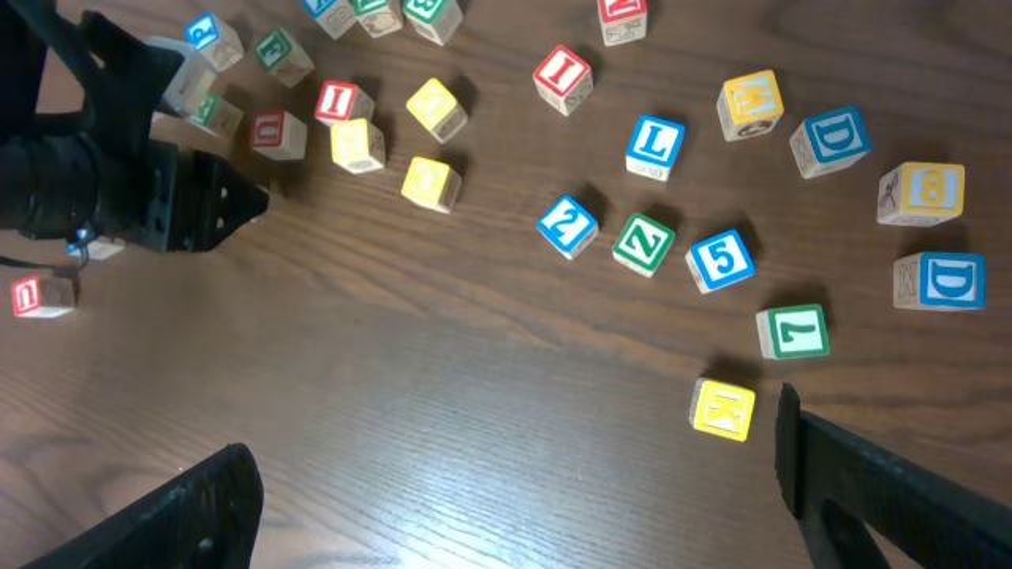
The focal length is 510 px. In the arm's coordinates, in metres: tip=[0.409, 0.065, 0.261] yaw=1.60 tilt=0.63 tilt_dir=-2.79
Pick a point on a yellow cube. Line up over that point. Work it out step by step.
Yellow cube: at (721, 408)
Where the gripper would land: (589, 395)
Offset right in the image ≈ 0.079 m
Offset up in the image ≈ -0.004 m
Image right, in the arm's axes = (cos(yaw), sin(yaw)) = (cos(1.60), sin(1.60)) = (-0.029, 1.000)
Image up, in the arm's axes = (-sin(yaw), cos(yaw)) = (-1.000, -0.029)
Move = offset right × image right + offset up × image up = 0.079 × (-0.029, 1.000) + (-0.004) × (-1.000, -0.029) = (0.002, 0.079) m
New position = tip + move = (0.409, 0.065) + (0.002, 0.079) = (0.411, 0.144) m
Distance to move = √(0.002² + 0.079²) = 0.079 m
Lined up before moving (within 0.02 m)? 0.079 ≥ 0.02, so no
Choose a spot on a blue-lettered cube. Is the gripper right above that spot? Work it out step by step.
Blue-lettered cube: at (830, 143)
Where the gripper would land: (589, 395)
Offset right in the image ≈ 0.150 m
Offset up in the image ≈ 0.153 m
Image right, in the arm's axes = (cos(yaw), sin(yaw)) = (cos(1.60), sin(1.60)) = (-0.029, 1.000)
Image up, in the arm's axes = (-sin(yaw), cos(yaw)) = (-1.000, -0.029)
Move = offset right × image right + offset up × image up = 0.150 × (-0.029, 1.000) + 0.153 × (-1.000, -0.029) = (-0.157, 0.146) m
New position = tip + move = (0.409, 0.065) + (-0.157, 0.146) = (0.252, 0.211) m
Distance to move = √((-0.157)² + 0.146²) = 0.214 m
Lined up (within 0.02 m)? 0.214 ≥ 0.02, so no
